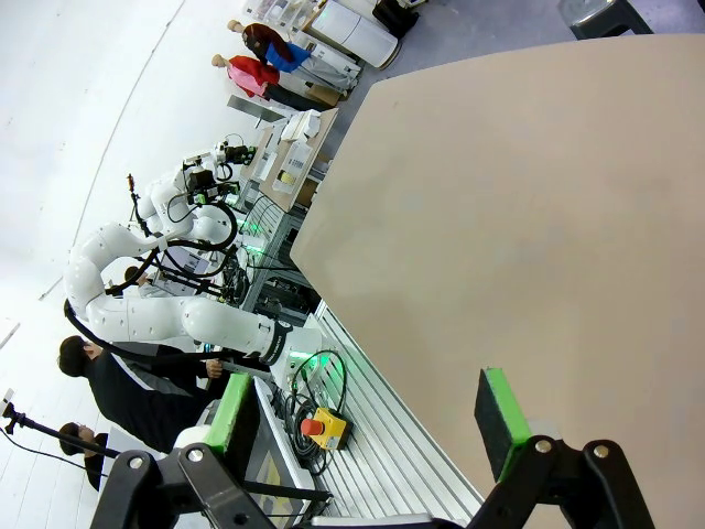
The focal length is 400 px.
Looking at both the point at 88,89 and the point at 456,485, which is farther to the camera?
the point at 88,89

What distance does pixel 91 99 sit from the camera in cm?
371.1

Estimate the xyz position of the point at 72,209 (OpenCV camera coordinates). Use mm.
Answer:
(-3536, -771, 4100)

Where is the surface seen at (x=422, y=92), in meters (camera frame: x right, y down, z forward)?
(0.157, -0.407, 0.836)

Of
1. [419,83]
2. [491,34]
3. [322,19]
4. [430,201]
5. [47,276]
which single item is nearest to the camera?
[430,201]

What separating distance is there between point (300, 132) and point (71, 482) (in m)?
2.492

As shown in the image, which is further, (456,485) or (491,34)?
(491,34)

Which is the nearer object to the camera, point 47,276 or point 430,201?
point 430,201

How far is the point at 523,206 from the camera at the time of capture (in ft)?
1.567

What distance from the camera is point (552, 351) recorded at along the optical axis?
375mm

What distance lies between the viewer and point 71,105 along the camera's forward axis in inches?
140.91

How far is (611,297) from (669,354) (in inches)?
3.44

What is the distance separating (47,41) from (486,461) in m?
5.388

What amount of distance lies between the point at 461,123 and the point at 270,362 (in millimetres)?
773

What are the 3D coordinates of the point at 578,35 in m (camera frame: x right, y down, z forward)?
(0.795, -0.830, 1.071)

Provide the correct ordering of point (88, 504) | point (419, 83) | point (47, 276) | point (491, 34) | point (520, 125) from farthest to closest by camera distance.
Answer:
point (47, 276) → point (491, 34) → point (88, 504) → point (419, 83) → point (520, 125)

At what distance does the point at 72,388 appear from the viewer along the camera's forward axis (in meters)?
2.557

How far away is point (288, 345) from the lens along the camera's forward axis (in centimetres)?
104.5

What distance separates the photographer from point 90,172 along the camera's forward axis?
4067mm

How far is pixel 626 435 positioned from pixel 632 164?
0.915ft

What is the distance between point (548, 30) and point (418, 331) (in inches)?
87.05

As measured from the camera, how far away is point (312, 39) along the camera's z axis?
4.100 m

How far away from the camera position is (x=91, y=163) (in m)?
4.036
